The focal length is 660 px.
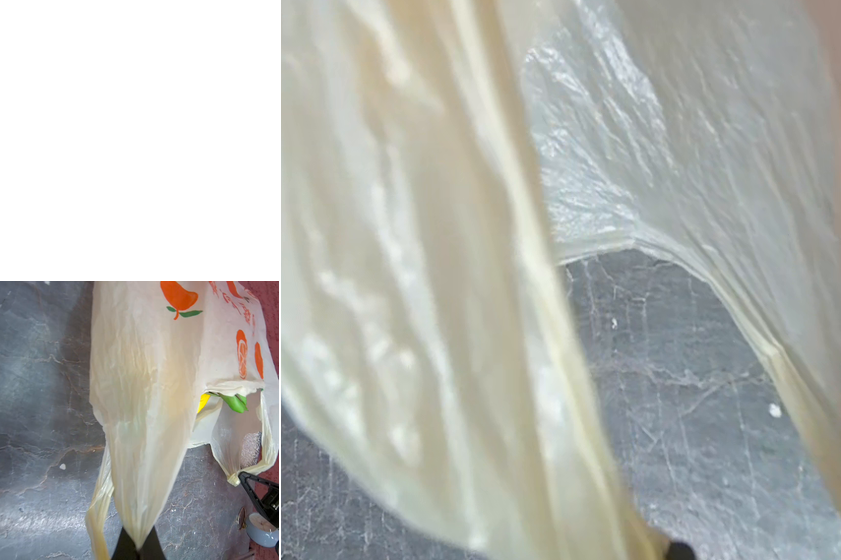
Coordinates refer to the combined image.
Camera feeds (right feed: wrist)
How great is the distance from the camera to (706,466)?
17.6 cm

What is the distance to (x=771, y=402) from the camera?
164 mm

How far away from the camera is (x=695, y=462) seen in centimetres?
17.9

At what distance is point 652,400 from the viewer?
18.8 centimetres

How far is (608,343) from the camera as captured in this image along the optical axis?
0.651 feet

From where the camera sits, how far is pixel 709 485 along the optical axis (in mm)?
176
